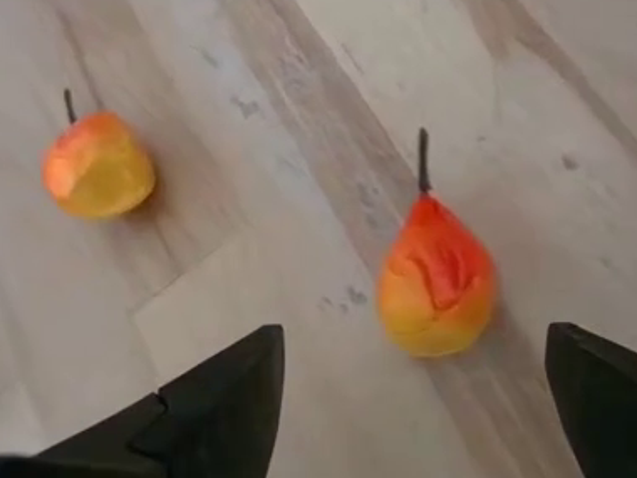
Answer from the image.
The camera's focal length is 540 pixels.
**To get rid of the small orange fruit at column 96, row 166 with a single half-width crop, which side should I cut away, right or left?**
Left.

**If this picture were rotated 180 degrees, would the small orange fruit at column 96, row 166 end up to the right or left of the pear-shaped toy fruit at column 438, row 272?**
Right.

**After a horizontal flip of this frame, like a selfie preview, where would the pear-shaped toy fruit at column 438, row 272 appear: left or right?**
Left.

